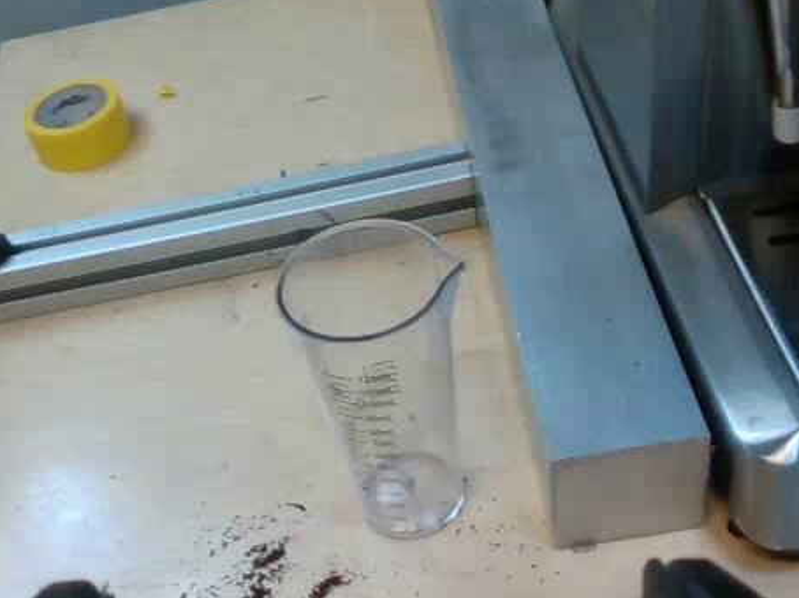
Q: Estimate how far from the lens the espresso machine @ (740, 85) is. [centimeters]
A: The distance from the camera to the espresso machine @ (740, 85) is 37.5 centimeters.
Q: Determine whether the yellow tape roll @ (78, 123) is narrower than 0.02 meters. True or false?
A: False
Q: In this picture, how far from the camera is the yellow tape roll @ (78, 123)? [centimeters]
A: From the lens, the yellow tape roll @ (78, 123) is about 57.1 centimeters away.
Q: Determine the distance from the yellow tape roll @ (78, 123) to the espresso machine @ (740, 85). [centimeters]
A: Straight-line distance, the yellow tape roll @ (78, 123) to the espresso machine @ (740, 85): 34.4 centimeters.
